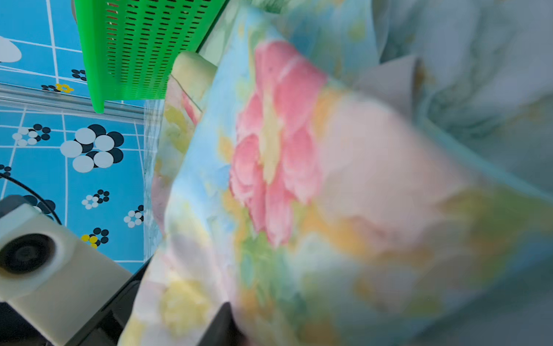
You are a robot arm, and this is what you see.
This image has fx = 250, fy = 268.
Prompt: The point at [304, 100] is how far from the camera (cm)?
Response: It's 6.3 cm away.

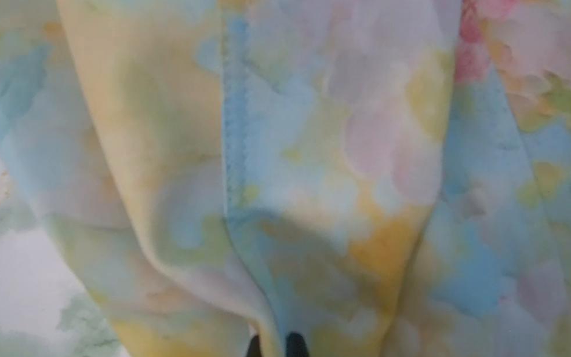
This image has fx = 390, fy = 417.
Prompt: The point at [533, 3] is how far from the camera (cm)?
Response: It's 11.7 cm away.

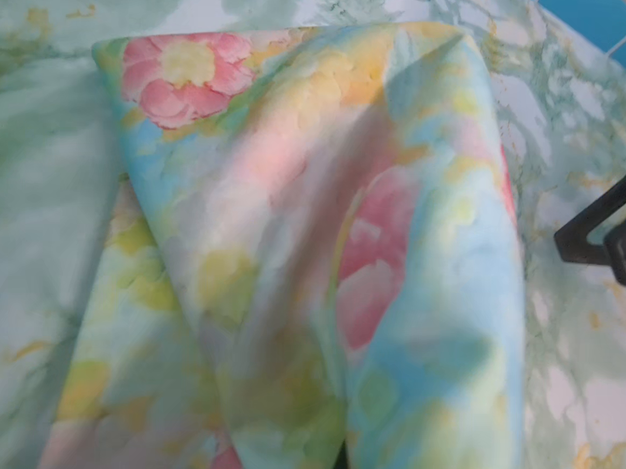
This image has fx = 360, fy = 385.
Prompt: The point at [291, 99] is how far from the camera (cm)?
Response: It's 13.2 cm away.

